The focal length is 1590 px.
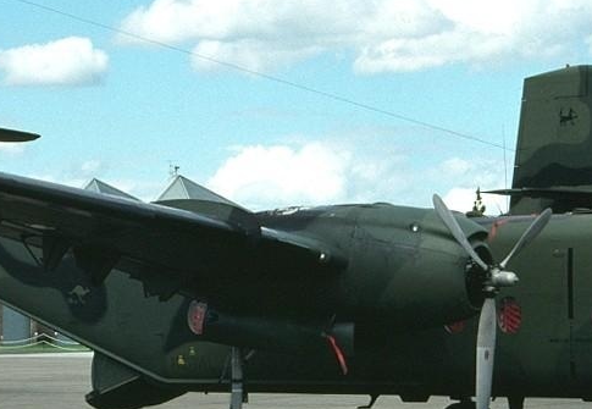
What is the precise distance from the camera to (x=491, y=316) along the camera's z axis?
847 inches

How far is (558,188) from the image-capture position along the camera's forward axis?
1328 inches

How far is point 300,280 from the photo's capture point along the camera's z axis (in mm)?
21708

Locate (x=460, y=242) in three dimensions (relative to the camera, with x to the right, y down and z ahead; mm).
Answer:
(2199, 509, 21256)

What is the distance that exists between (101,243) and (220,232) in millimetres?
1934

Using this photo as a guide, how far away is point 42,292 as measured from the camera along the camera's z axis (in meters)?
25.2

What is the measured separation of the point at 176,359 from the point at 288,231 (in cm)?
304

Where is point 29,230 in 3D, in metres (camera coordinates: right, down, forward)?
(-3.76, 0.36, 22.33)

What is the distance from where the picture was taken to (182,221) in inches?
815

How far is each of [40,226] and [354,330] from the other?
15.1 feet

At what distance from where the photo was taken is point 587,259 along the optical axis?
22.2m

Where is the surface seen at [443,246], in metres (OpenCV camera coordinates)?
(1.98, 0.56, 21.31)

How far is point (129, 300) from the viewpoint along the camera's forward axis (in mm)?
24281

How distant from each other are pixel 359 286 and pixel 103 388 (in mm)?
5554

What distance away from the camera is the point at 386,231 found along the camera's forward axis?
21.6 metres

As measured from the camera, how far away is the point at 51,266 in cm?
2227
